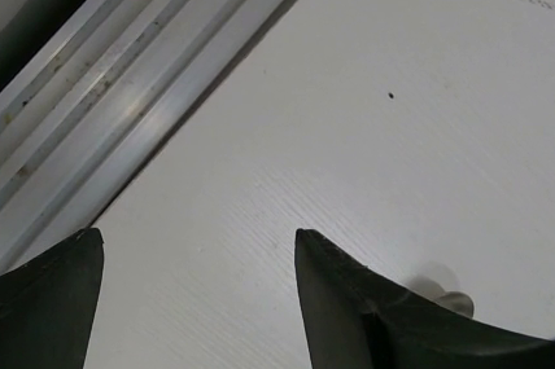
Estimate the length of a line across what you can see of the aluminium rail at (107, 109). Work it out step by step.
True span ≈ 11.3 cm
Opposite edges: (42, 49), (154, 152)
Span in pixels = √((154 − 42)² + (152 − 49)²) = 152 px
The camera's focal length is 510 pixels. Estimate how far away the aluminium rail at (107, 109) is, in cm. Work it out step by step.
Distance from the camera = focal length × true span ÷ span in pixels = 510 × 11.3 ÷ 152 = 37.9 cm
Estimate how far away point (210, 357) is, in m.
0.34
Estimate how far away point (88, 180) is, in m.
0.35
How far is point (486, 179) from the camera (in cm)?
38.5
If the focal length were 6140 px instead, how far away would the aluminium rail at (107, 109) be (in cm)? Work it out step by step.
Distance from the camera = focal length × true span ÷ span in pixels = 6140 × 11.3 ÷ 152 = 456.5 cm
